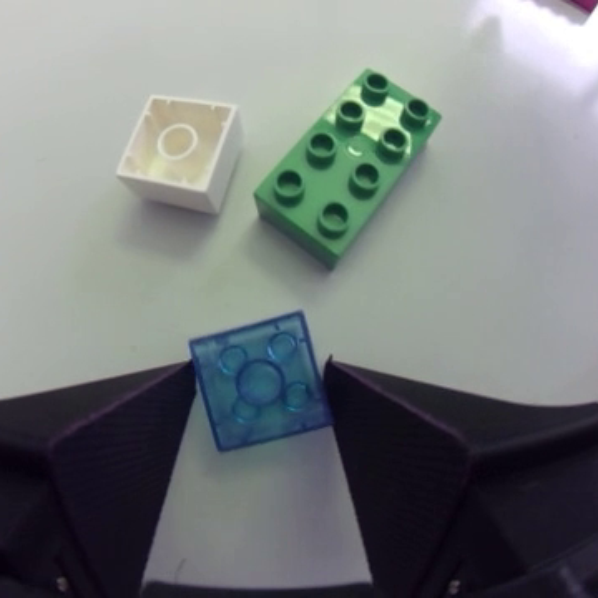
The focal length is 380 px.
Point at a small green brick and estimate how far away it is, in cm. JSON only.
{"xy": [328, 185], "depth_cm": 10.6}
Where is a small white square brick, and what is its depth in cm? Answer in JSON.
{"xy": [183, 148], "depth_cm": 11.3}
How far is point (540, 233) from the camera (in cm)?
11.5
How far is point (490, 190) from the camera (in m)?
0.120
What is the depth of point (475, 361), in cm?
10.9
